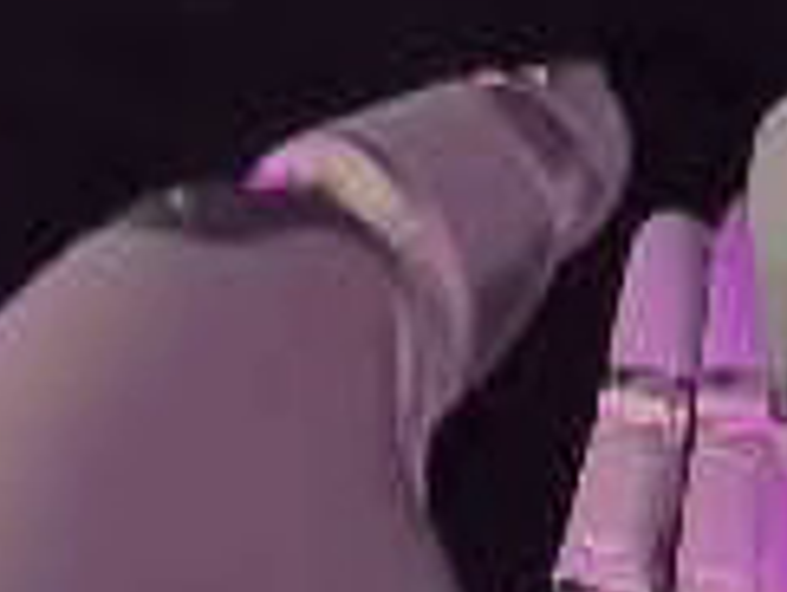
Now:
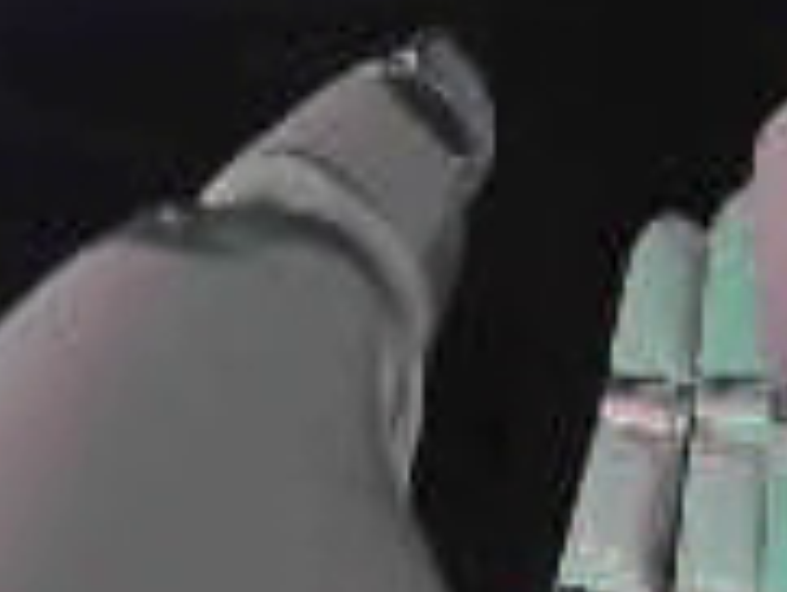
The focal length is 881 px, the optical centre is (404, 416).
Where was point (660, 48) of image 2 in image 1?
[638, 4]
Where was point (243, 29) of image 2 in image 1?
out of view
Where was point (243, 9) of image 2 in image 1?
out of view
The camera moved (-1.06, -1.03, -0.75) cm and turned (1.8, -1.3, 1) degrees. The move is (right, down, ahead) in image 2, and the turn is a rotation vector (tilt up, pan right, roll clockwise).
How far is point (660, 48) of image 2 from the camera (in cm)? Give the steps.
In image 1: (638, 4)
Lens distortion: too large to triangulate
Depth by eye ~ 78.3 cm
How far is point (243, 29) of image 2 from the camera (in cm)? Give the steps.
In image 1: out of view, so can't triangulate
Depth by eye ~ 94.0 cm
